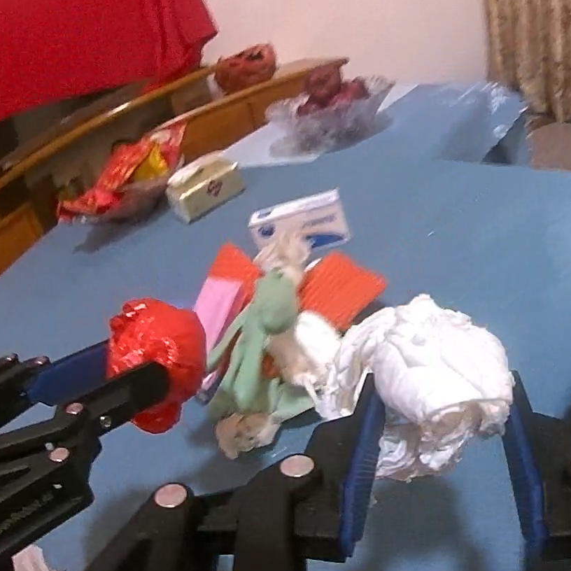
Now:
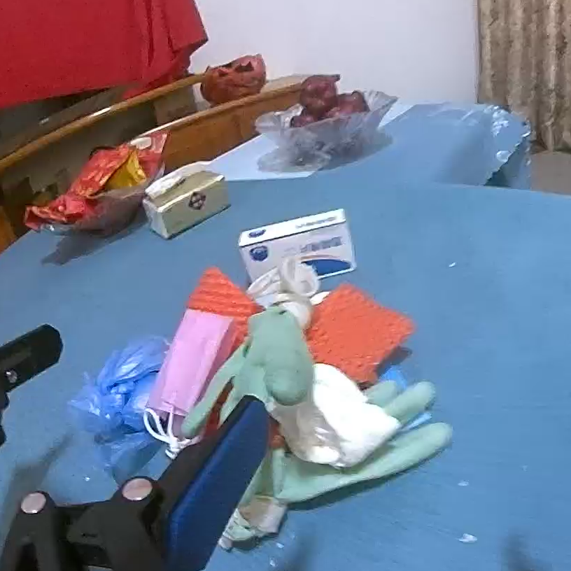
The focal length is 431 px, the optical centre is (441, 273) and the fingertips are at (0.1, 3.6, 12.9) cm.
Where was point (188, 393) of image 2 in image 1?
[208, 340]
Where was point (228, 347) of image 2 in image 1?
[239, 304]
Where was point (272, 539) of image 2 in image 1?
[268, 450]
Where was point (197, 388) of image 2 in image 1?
[215, 335]
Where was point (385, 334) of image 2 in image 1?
[363, 291]
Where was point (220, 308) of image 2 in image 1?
[233, 275]
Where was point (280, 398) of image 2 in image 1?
[272, 338]
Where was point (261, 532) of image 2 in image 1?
[259, 443]
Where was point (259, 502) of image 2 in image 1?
[258, 417]
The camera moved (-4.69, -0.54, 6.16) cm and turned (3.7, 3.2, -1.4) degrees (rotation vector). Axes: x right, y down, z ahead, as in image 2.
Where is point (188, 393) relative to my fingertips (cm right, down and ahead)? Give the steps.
Match in image 1: (208, 340)
Lens distortion: too large to triangulate
Depth ≈ 21.8 cm
Right of the camera ≈ -15.2 cm
Down from the camera ≈ 7.2 cm
Offset = (right, down, depth) − fingertips = (-15.2, 7.2, 21.8) − (0.1, 3.6, 12.9) = (-15.3, 3.6, 8.9) cm
Between the fingers? no
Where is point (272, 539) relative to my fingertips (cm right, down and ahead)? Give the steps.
Match in image 1: (268, 450)
Lens distortion: too large to triangulate
Depth ≈ 18.7 cm
Right of the camera ≈ -9.1 cm
Down from the camera ≈ 14.3 cm
Offset = (right, down, depth) − fingertips = (-9.1, 14.3, 18.7) − (0.1, 3.6, 12.9) = (-9.2, 10.7, 5.8) cm
Between the fingers? no
